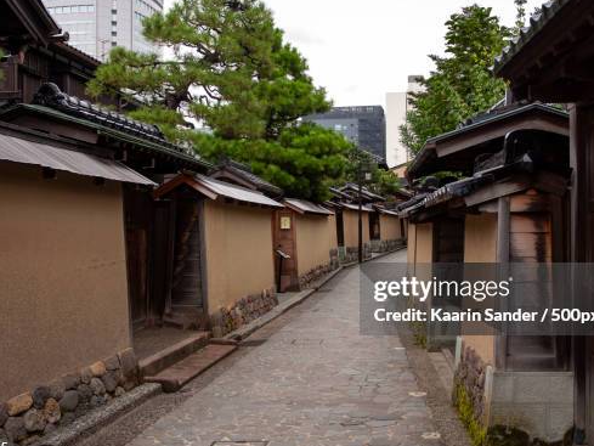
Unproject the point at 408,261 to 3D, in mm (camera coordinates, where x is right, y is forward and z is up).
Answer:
(3872, 22058, -1346)

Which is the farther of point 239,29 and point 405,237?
point 405,237

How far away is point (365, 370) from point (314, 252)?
2049cm

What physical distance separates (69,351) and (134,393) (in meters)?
1.77

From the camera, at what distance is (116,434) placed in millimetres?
8710

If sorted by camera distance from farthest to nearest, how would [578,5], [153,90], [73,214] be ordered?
[153,90] > [73,214] > [578,5]

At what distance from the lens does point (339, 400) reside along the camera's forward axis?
10411 millimetres

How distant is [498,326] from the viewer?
7384 millimetres

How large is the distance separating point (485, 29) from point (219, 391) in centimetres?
2033

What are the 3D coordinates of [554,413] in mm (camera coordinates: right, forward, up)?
(2894, 7183, -2143)

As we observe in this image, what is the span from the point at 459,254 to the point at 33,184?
9788mm

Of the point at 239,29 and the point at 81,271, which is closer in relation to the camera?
the point at 81,271

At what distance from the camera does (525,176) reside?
279 inches

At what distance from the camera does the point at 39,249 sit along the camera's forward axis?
8255mm

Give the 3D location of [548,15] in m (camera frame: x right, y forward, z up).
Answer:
(2.07, 5.23, 1.71)

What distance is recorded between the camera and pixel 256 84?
86.6 feet

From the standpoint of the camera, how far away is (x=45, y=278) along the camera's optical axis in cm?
836

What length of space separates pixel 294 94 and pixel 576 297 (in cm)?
2193

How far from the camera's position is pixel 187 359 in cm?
1321

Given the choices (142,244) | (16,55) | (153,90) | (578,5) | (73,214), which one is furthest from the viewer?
(153,90)

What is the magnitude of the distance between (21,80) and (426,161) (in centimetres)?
1384

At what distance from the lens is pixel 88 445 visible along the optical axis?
8169 millimetres

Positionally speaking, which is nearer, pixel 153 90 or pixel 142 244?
pixel 142 244
